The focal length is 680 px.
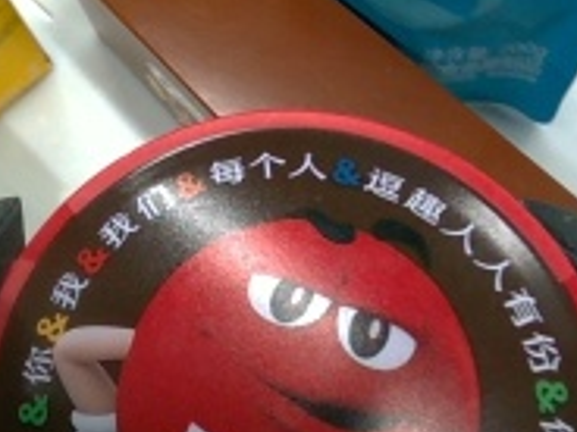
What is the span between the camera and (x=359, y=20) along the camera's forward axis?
0.617ft

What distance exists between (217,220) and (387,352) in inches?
0.86

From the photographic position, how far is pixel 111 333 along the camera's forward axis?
69 mm

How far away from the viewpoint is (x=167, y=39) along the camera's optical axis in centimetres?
19.1

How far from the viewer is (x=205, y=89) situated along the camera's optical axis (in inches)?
7.22

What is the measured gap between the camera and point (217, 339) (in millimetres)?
69

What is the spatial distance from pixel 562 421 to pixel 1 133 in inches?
9.06

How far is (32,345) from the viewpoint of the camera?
0.227 ft

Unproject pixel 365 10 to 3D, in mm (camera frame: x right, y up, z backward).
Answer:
(22, 60, -202)

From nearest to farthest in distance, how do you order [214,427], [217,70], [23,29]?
1. [214,427]
2. [217,70]
3. [23,29]

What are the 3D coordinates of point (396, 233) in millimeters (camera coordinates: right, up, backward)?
(11, -2, -72)

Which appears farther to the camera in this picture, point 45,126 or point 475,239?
point 45,126

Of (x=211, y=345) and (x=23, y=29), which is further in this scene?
(x=23, y=29)

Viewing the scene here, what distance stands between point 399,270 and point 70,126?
0.202 meters

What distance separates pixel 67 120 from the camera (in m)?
0.248

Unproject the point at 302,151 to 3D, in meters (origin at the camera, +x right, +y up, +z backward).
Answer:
(0.001, 0.007, -0.073)

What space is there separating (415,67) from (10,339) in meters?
0.136

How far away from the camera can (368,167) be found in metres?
0.073

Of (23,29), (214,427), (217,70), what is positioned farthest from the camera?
(23,29)

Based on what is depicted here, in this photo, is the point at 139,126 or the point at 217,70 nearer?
the point at 217,70

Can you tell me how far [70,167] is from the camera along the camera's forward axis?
239mm

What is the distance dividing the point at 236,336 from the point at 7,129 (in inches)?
8.29
